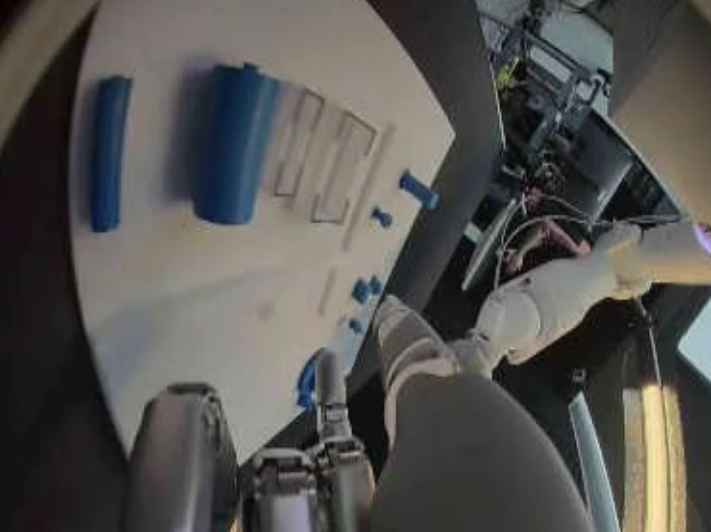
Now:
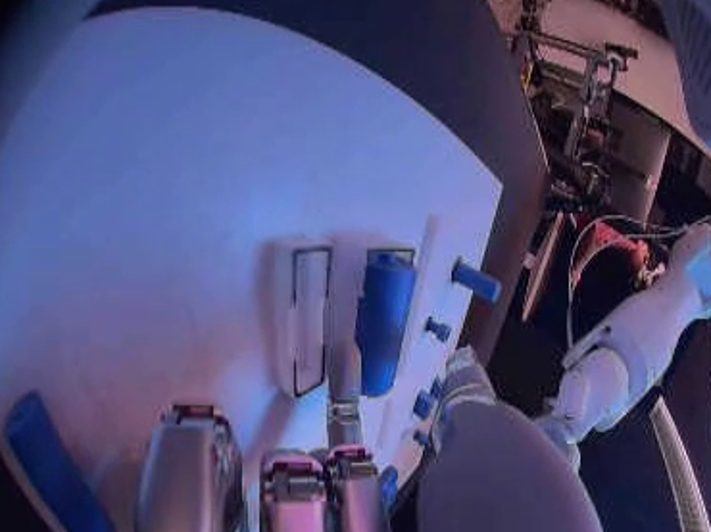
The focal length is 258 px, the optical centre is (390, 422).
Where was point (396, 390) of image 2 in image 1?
[339, 264]
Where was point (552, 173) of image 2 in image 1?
[510, 154]
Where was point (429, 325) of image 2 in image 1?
[376, 212]
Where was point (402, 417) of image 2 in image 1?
[342, 296]
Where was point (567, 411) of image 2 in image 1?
[482, 331]
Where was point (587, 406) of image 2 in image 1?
[499, 331]
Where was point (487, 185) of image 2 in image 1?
[441, 125]
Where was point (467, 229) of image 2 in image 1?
[418, 151]
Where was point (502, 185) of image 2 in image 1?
[455, 133]
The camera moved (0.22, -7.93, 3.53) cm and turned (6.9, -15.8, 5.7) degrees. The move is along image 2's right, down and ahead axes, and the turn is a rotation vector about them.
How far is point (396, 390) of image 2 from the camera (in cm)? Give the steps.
Same point in image 1: (339, 264)
Lens distortion: too large to triangulate
Depth ≈ 23.4 cm
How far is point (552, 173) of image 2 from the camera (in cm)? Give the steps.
Same point in image 1: (510, 154)
Lens distortion: too large to triangulate
Depth ≈ 42.0 cm
